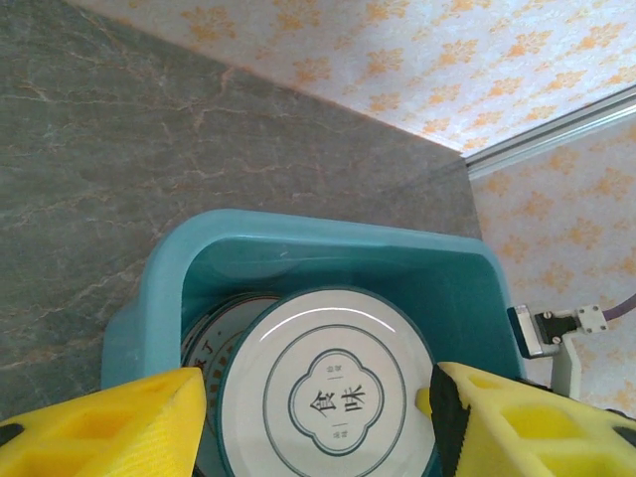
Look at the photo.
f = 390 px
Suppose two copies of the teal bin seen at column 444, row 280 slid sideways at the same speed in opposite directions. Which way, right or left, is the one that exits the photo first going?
right
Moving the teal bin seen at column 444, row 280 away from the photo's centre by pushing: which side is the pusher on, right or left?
left
